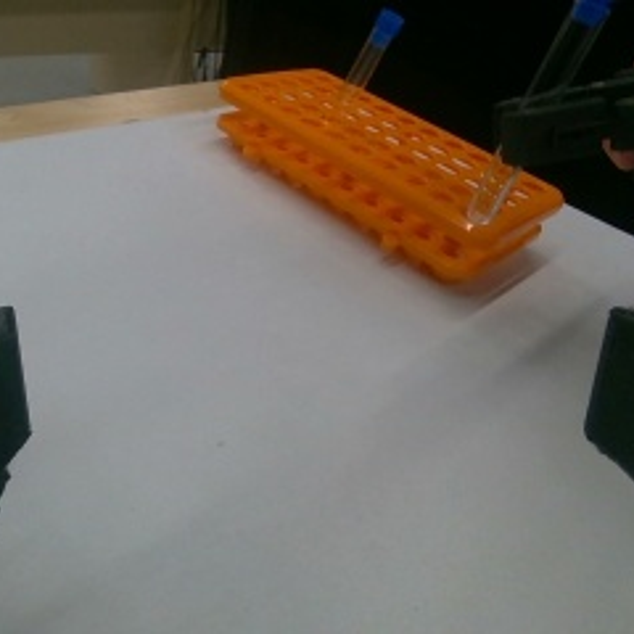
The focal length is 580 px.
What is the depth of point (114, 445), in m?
0.231
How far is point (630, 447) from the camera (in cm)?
8.4
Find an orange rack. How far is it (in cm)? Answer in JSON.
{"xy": [394, 173], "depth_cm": 37.3}
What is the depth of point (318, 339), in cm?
30.6
